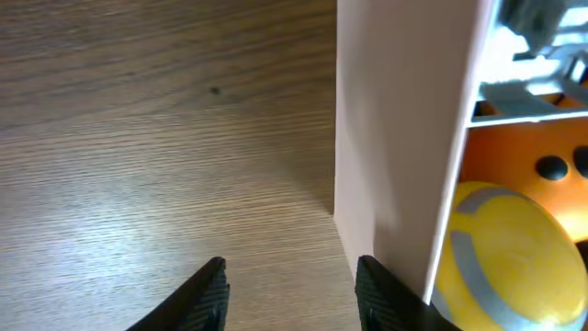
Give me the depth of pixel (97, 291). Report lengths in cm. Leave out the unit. 19.9
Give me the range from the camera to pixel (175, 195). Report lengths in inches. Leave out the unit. 6.7
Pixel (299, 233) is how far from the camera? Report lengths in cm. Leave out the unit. 18.8
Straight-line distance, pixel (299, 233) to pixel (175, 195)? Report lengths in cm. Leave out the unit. 7.7
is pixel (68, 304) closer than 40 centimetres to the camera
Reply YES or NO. YES.
